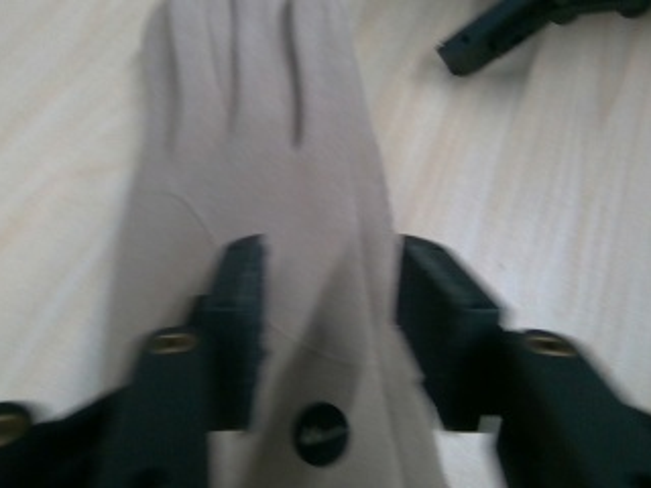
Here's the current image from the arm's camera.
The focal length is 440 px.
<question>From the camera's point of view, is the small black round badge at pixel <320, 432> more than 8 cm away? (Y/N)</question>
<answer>Y</answer>
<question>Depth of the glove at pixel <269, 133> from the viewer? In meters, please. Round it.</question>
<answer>0.18 m</answer>
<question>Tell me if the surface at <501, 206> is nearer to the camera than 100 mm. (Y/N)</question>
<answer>N</answer>
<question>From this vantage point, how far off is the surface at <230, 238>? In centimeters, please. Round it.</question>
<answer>16 cm</answer>
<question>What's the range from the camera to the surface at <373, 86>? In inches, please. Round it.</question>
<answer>8 in</answer>
